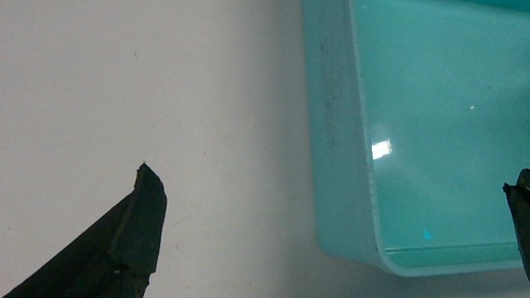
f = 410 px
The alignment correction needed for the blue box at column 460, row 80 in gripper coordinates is 13 cm to the right and 10 cm down.
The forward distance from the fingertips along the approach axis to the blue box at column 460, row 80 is 24 cm.
